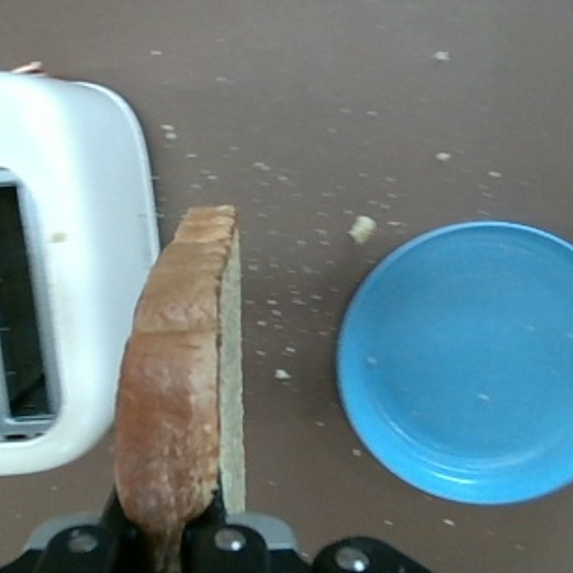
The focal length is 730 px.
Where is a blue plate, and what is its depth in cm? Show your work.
Pixel: (491, 361)
Edges: (489, 223), (489, 503)
Size in pixels = 503 - 223 = 280 px
Physical size ≈ 19.5 cm
Distance from the camera = focal length · physical size / size in pixels = 730 · 19.5 / 280 = 50.8 cm
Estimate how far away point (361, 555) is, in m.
0.109
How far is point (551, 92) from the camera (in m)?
0.492
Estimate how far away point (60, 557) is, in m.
0.113
